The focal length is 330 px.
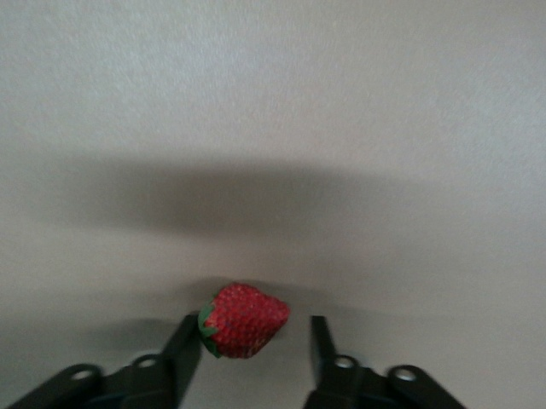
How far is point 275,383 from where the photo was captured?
17.7 centimetres

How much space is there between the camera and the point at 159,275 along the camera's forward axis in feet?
0.495

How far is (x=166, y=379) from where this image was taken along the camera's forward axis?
107mm

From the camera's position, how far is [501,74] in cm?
15.6

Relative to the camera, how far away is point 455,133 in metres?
0.160

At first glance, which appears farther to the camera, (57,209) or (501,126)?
(501,126)

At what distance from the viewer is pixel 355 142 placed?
15.2cm

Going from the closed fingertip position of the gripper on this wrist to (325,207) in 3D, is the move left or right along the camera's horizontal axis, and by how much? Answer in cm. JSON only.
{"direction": "right", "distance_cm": 3.4}

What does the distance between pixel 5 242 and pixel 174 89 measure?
9.4cm

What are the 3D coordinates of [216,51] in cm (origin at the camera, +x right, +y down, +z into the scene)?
(-2.4, -6.3, 13.3)

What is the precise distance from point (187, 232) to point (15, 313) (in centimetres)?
8.2

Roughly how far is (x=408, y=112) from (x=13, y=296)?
194 mm

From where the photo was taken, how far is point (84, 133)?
13.1 centimetres

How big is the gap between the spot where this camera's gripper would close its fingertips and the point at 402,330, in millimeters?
83

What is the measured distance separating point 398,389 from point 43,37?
6.76 inches

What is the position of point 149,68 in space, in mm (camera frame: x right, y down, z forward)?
(-50, -55, 130)

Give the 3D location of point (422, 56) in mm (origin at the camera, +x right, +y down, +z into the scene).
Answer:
(66, -68, 147)

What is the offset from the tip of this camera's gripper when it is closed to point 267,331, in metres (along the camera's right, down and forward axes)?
(0.007, -0.007, -0.017)

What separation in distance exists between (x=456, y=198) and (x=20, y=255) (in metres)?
0.204

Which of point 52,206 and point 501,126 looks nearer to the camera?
point 52,206

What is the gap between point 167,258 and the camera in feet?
0.490

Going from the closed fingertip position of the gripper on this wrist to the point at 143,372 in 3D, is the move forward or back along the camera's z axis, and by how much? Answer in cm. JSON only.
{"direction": "back", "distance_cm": 5.6}

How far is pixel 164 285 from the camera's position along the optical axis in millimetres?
152

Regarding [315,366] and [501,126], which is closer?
[315,366]
